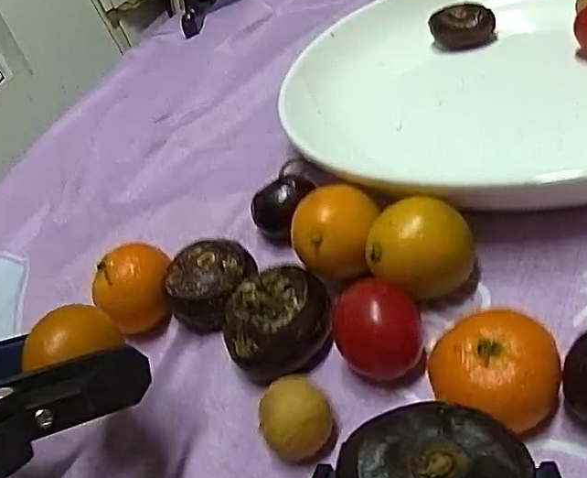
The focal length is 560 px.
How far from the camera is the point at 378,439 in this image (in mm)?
111

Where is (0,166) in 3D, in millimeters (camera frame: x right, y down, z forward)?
(-779, -216, 1332)

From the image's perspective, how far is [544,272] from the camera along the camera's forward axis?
186 mm

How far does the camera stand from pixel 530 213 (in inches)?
8.16

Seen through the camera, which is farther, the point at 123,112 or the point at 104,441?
the point at 123,112

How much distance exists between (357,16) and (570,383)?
0.29m

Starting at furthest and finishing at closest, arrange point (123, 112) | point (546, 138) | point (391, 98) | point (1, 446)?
point (123, 112)
point (391, 98)
point (546, 138)
point (1, 446)

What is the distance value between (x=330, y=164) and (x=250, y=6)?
1.374 ft

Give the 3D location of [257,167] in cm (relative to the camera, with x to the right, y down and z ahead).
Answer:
(-2.1, -4.1, 31.8)

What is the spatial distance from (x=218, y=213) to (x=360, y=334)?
0.472 feet

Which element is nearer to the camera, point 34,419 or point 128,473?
point 34,419

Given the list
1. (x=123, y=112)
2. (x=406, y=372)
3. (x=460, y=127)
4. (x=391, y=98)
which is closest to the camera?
(x=406, y=372)

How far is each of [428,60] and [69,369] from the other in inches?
10.58

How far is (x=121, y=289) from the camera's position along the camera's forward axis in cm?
23.9

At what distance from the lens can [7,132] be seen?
1.34m

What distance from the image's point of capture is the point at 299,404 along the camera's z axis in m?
0.17

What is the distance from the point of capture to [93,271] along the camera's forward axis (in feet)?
0.99

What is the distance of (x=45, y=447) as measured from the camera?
22.5cm

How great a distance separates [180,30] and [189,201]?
435 mm

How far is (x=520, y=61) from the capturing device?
0.29 meters

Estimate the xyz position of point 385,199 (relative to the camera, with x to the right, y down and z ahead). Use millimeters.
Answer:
(35, -16, 216)

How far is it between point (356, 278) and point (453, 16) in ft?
0.64

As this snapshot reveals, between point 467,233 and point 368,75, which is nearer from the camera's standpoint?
point 467,233
